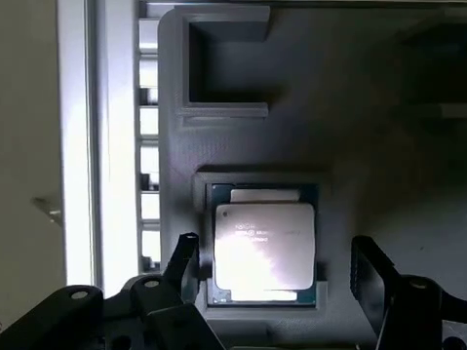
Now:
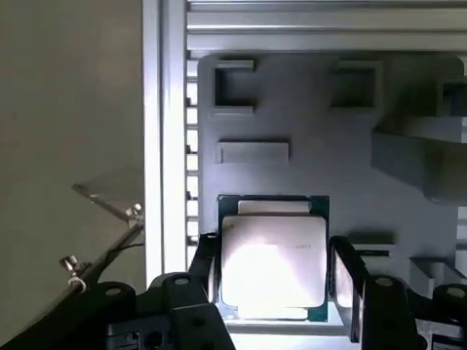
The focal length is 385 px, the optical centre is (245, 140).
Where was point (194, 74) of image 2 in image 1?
[152, 45]
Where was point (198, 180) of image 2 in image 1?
[162, 241]
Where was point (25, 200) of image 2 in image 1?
out of view
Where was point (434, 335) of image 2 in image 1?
on the gripper
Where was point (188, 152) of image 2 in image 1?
[144, 187]
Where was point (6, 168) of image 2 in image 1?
out of view
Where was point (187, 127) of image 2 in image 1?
[142, 142]
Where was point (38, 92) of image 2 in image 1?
out of view
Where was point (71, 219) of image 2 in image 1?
[30, 239]
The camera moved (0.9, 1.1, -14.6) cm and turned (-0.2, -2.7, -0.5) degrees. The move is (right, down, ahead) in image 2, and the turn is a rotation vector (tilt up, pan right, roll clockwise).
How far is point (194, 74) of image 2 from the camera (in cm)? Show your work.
In image 1: (152, 45)
Lens distortion: small
Corrected for the turn = (152, 45) rotated by (0.2, 2.7, 0.5) degrees = (172, 44)
Parallax in y = 44 - 74 = -30 px
Pixels from centre = 44 - 140 = -96 px
Depth = (focal length * move down - pixels from centre * move ahead) / parallax = (385 * 1.1 - (-96) * (-14.6)) / (-30) = (423.5 - 1401.6) / (-30) = -978.1 / (-30) = 32.6 cm
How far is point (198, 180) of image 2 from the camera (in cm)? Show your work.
In image 1: (162, 241)
Lens distortion: small
Corrected for the turn = (162, 241) rotated by (0.2, 2.7, 0.5) degrees = (180, 238)
Parallax in y = 238 - 180 = 58 px
Pixels from centre = 238 - 140 = 98 px
Depth = (focal length * move down - pixels from centre * move ahead) / parallax = (385 * 1.1 - 98 * (-14.6)) / 58 = (423.5 - (-1430.8)) / 58 = 1854.3 / 58 = 32.0 cm
